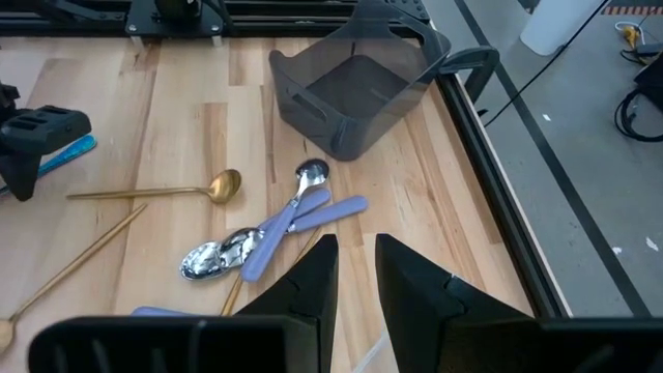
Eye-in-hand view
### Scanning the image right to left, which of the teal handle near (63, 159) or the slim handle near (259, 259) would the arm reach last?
the teal handle

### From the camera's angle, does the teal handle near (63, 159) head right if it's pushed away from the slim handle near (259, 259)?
no

